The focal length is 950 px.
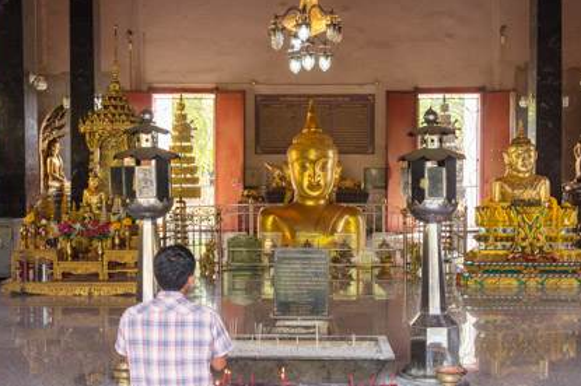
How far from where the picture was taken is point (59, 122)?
16983mm

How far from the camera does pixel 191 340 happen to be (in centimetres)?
414

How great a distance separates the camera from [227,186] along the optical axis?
17432mm

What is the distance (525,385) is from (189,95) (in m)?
12.8

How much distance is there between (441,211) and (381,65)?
11972mm

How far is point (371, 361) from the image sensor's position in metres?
5.80

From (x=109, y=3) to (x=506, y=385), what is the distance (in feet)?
44.3

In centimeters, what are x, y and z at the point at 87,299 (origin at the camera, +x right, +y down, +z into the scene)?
(-201, 106, 938)

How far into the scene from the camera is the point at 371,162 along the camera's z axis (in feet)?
58.0

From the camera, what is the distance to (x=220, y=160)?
687 inches

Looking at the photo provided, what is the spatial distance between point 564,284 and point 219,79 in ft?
30.9

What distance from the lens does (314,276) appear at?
7.77m

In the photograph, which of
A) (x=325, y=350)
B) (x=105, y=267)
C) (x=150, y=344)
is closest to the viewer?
(x=150, y=344)

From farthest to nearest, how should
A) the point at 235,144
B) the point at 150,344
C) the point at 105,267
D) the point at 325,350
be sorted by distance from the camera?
the point at 235,144 > the point at 105,267 > the point at 325,350 > the point at 150,344

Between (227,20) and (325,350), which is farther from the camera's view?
(227,20)

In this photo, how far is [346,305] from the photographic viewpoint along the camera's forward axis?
29.7ft

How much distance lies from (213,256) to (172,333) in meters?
7.54

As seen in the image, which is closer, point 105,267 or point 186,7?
point 105,267

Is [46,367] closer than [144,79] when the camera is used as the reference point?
Yes

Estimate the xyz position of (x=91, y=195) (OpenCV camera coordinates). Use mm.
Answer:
(-2409, 26, 11512)

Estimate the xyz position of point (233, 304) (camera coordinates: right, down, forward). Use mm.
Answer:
(-554, 1076, 9137)

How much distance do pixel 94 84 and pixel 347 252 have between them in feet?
16.0

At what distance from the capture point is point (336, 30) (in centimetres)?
1158
